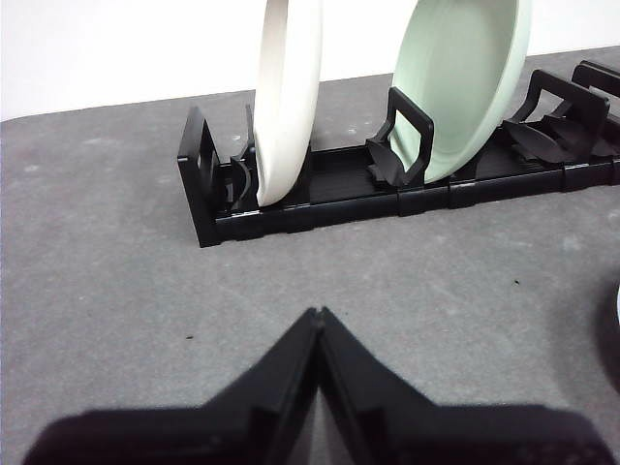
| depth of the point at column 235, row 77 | 28 inches |
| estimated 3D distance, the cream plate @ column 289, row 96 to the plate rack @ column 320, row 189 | 6 inches |
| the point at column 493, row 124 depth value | 12 inches |
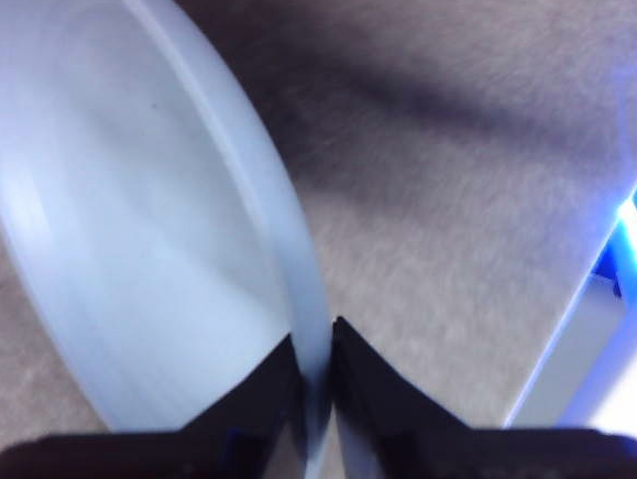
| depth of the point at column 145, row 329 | 8 inches |
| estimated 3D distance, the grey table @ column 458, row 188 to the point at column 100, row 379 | 6 inches |
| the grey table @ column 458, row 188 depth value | 7 inches |
